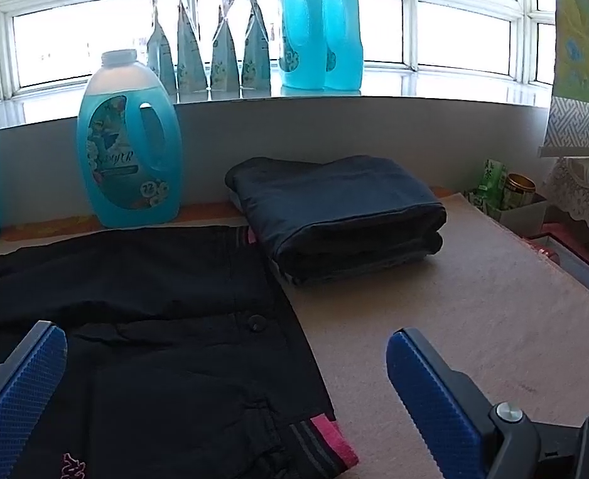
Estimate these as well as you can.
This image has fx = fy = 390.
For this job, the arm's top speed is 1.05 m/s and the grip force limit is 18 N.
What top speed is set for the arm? The arm's top speed is set to 1.05 m/s.
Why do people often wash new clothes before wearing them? Washing removes loose dye and any residue left from making or handling them.
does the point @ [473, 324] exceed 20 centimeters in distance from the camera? yes
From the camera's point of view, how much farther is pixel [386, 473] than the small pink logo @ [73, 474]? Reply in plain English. Pixel [386, 473] is farther by 3.9 centimeters.
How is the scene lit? Bright windows behind, dim foreground
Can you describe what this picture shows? Two gripper fingers are held over a table with a dark garment laid out, a folded dark cloth item beside it, and bottles of blue liquid near a window.
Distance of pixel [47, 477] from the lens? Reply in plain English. Looks like 19.9 centimeters.
